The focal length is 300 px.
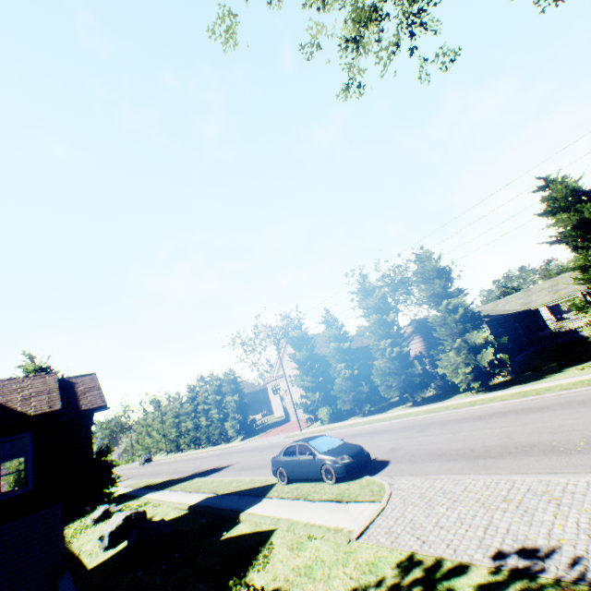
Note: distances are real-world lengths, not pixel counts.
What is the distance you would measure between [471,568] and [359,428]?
17523mm

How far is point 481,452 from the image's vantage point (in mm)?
9711

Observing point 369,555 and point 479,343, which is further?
point 479,343

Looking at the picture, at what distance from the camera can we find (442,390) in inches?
1013

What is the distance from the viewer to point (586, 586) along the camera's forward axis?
13.2 feet

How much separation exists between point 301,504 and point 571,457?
7.92 meters

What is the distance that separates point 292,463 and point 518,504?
870 cm

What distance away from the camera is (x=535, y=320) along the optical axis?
32938 mm

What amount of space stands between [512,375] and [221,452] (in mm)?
31837

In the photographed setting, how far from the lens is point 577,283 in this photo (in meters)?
16.4

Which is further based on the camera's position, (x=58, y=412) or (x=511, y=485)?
(x=58, y=412)

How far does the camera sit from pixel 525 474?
7.41 meters

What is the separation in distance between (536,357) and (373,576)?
2788 centimetres

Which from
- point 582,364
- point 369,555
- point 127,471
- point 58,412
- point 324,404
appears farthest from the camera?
point 127,471

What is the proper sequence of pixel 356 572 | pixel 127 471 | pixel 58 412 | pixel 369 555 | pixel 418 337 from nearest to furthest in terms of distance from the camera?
pixel 356 572 < pixel 369 555 < pixel 58 412 < pixel 418 337 < pixel 127 471

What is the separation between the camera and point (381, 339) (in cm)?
2517

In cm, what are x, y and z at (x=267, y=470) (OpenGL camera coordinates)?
(-170, -1059, -1788)

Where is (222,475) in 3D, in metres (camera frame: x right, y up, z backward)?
(-5.29, -12.95, -21.31)

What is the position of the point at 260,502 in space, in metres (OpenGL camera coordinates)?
(-1.38, -8.28, -11.80)

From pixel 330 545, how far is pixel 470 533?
3240 mm

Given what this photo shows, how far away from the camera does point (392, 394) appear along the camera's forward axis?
76.1 ft

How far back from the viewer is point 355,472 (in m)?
11.0
